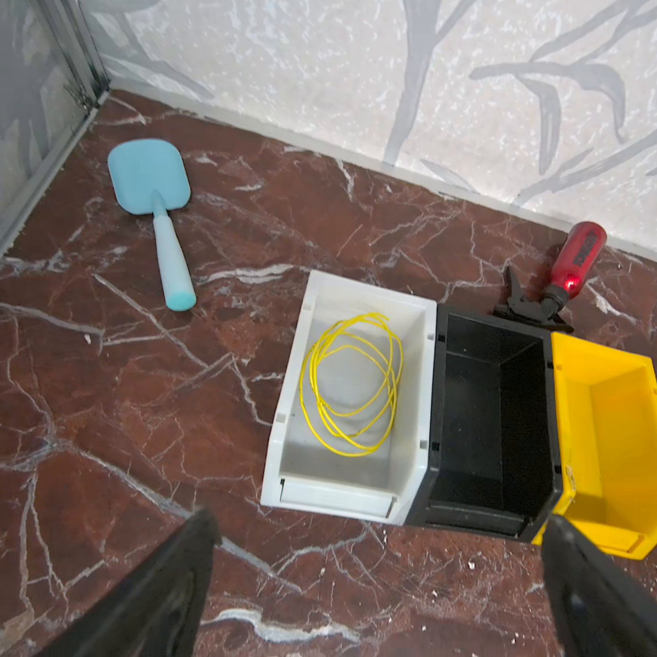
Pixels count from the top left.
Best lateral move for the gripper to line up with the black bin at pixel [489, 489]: right.
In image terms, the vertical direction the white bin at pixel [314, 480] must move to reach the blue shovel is up.
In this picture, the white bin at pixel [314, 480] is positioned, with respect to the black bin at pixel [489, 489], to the left.
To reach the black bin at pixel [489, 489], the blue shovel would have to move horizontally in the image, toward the right.
